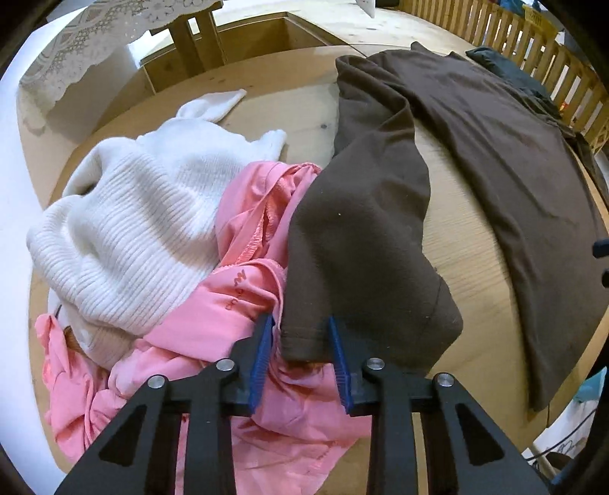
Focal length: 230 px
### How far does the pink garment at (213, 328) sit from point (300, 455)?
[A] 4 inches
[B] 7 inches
[A] 4 inches

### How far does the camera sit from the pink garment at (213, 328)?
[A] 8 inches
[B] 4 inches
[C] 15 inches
[B] 4 inches

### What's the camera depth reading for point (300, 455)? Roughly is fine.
4 inches

